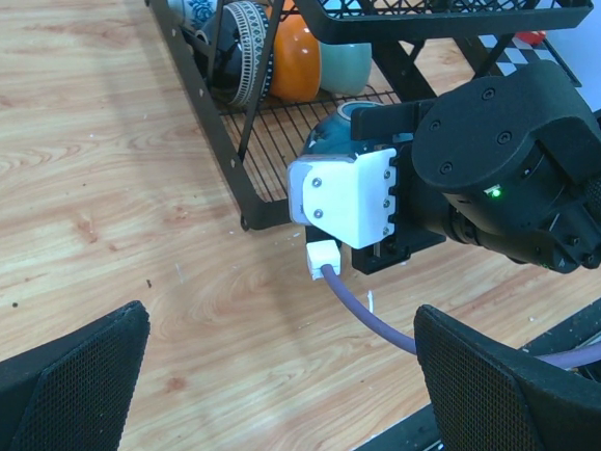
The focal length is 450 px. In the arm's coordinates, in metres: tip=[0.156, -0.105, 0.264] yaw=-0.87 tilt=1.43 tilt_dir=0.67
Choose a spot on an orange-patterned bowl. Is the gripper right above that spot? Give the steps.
Orange-patterned bowl: at (297, 77)
Spot straight below the gripper: (202, 438)
Offset right in the picture ≈ 0.054 m
Offset up in the picture ≈ 0.363 m
Picture right, in the arm's axes = (cos(yaw), sin(yaw)) = (cos(-0.87), sin(-0.87)) = (0.645, -0.764)
Picture up, in the arm's axes = (-sin(yaw), cos(yaw)) = (0.764, 0.645)
Move = offset right × picture right + offset up × picture up = 0.054 × (0.645, -0.764) + 0.363 × (0.764, 0.645) = (0.312, 0.193) m
Goal = tip + move = (0.156, -0.105) + (0.312, 0.193) = (0.468, 0.088) m
Length of the move = √(0.312² + 0.193²) = 0.367 m
Lined up (within 0.02 m)? 0.367 ≥ 0.02, so no
